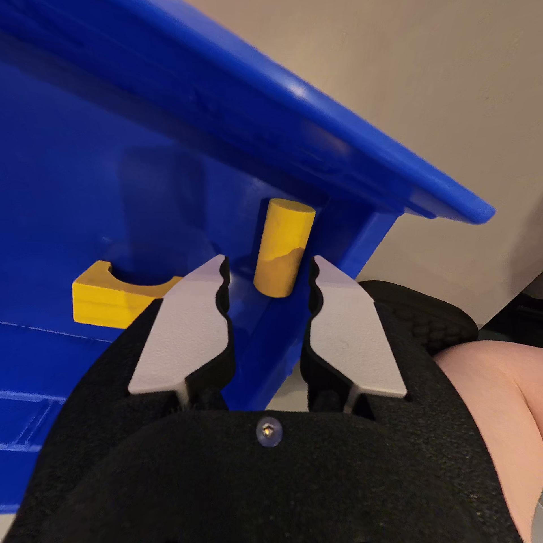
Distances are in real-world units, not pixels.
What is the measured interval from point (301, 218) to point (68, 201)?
0.467 feet

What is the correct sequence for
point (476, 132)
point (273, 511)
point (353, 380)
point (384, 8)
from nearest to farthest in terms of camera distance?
point (273, 511) → point (353, 380) → point (384, 8) → point (476, 132)

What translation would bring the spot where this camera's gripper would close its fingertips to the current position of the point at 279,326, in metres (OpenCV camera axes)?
(0.007, 0.050, 0.031)

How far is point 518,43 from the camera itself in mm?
132

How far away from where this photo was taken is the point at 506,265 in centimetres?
21.5

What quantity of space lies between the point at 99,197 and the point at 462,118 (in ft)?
0.78

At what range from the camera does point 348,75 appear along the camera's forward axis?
0.13 m

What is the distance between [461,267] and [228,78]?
246 mm

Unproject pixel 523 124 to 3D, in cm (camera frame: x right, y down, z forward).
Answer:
(17.1, -10.0, 15.5)

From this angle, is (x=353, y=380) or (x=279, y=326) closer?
(x=353, y=380)

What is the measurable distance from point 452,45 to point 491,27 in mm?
22

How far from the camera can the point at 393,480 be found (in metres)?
0.04

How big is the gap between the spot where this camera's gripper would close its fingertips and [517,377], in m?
0.24

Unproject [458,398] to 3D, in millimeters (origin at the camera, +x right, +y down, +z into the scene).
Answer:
(50, 34, 60)

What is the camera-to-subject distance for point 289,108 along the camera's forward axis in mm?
51

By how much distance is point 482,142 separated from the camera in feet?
0.52

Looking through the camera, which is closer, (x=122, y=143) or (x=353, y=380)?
(x=353, y=380)

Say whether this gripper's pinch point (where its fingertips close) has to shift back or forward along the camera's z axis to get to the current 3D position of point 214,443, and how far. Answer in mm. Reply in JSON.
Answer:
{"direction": "back", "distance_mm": 97}

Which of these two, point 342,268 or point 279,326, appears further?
point 279,326

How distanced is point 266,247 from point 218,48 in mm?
107

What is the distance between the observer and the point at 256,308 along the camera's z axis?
20.0 cm

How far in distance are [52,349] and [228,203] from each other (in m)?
0.17

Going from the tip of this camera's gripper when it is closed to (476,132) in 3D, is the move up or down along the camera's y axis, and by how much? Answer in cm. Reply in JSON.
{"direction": "up", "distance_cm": 8.6}

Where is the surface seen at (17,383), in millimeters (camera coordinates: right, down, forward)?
(-165, 73, 148)

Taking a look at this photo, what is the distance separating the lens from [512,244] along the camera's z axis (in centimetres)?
20.4

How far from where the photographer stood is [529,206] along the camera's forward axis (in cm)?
18.7

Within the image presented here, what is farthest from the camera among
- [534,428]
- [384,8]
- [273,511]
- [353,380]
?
[534,428]
